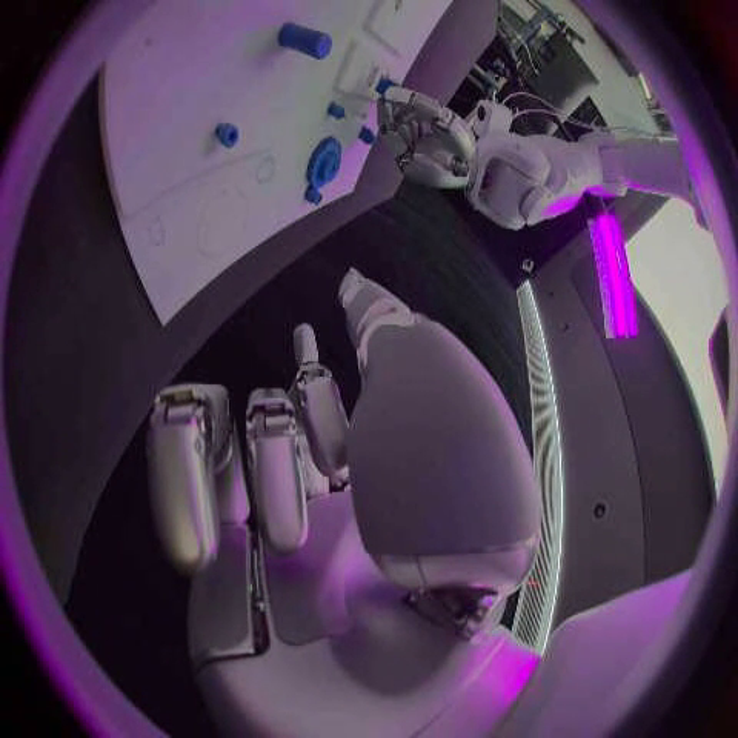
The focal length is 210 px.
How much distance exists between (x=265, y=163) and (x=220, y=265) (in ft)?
0.342

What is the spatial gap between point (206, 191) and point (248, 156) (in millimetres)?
46

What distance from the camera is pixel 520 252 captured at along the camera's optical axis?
2.032m

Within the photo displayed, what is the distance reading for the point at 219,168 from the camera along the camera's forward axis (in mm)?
116

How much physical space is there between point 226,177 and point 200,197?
2.8 cm

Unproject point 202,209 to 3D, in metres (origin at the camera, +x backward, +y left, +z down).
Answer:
(-0.128, 0.140, -0.111)

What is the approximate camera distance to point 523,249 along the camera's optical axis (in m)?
1.999

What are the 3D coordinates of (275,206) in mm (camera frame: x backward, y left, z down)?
(-220, 110, -164)

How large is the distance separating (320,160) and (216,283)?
7.13 inches

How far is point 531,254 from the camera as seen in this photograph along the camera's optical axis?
6.534ft

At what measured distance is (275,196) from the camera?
20.6 cm

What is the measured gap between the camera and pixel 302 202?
0.859 feet

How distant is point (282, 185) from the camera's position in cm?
20.2

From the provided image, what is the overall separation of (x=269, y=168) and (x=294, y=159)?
0.123 ft

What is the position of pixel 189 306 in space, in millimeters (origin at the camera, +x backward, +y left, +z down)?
(-191, 204, -58)

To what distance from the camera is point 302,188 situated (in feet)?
0.781

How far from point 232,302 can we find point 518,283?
3170 mm

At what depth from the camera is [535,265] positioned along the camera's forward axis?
2042 millimetres
